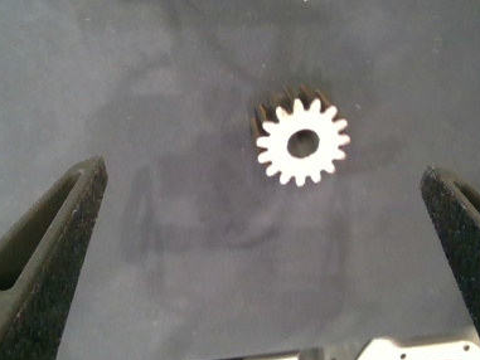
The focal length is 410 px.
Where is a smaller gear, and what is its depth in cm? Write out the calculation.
Position in the image: (299, 136)
Edge pixels: (257, 145), (347, 125)
Size in pixels = √((347 − 257)² + (145 − 125)²) = 92 px
True size ≈ 4.0 cm
Distance from the camera = focal length × true size ÷ size in pixels = 410 × 4.0 ÷ 92 = 17.8 cm
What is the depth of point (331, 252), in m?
0.248
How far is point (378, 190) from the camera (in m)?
0.228
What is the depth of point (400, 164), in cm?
22.0
